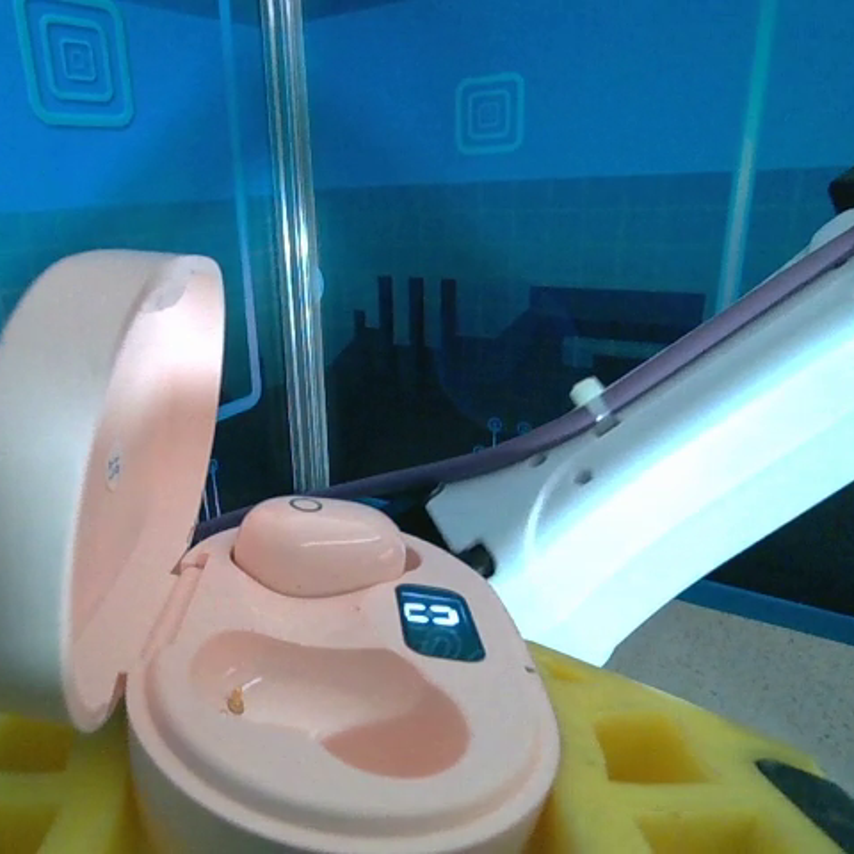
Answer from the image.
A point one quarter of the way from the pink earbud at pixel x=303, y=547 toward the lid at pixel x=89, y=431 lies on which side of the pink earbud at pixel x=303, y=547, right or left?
left
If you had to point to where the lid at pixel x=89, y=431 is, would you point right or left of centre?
left
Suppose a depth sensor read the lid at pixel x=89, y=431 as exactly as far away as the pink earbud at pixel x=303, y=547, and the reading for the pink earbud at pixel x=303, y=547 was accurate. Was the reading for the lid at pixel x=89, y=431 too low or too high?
too high
